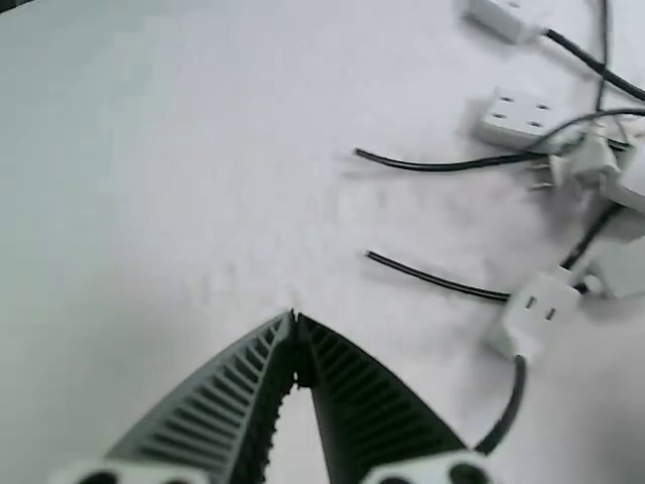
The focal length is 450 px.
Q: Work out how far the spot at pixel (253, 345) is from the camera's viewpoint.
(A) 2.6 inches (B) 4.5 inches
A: (B) 4.5 inches
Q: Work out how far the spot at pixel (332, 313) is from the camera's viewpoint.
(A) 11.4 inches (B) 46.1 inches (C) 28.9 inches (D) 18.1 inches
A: (A) 11.4 inches
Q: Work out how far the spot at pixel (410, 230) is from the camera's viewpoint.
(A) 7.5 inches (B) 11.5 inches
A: (B) 11.5 inches
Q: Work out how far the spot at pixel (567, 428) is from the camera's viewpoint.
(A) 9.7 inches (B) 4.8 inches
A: (A) 9.7 inches
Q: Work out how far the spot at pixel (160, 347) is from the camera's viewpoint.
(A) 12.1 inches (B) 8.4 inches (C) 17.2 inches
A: (A) 12.1 inches
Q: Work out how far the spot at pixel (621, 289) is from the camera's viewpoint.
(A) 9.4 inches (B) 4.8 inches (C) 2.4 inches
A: (A) 9.4 inches
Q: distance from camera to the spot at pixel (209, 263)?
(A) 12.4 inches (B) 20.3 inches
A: (A) 12.4 inches
